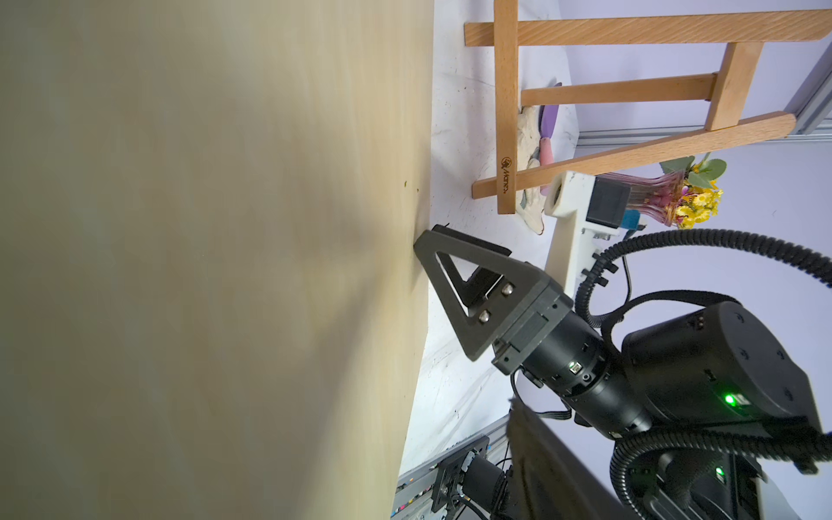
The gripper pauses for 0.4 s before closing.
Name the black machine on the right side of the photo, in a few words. a robot arm
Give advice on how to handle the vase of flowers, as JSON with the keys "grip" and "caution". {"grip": "hold the body of the vase gently but firmly", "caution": "keep it upright and avoid crushing the flowers"}
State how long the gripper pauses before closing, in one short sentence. The gripper pauses for 0.4 s.
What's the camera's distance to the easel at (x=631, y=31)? 266 millimeters
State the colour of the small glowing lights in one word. Green
